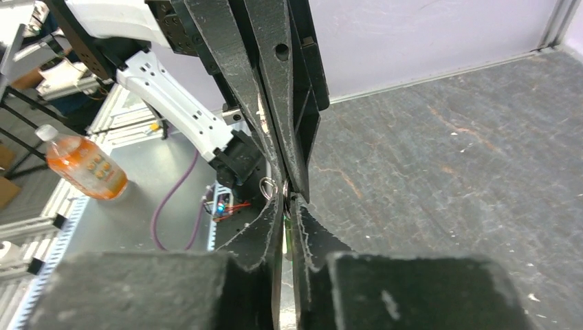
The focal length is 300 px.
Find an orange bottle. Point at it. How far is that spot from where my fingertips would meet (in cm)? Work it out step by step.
Where the fingertips would meet: at (286, 199), depth ~ 15.0 cm
Orange bottle: at (80, 161), depth ~ 60.3 cm
Forward = object depth - fingertip depth = 60.3 - 15.0 = 45.3 cm
Right of the fingertips ~ -42.8 cm
Down from the fingertips ~ -2.5 cm
Total distance = sqrt(forward**2 + right**2 + down**2) = sqrt(45.3**2 + (-42.8)**2 + (-2.5)**2) = 62.4 cm
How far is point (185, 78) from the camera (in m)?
0.760
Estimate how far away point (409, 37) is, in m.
0.718
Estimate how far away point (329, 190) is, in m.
0.578
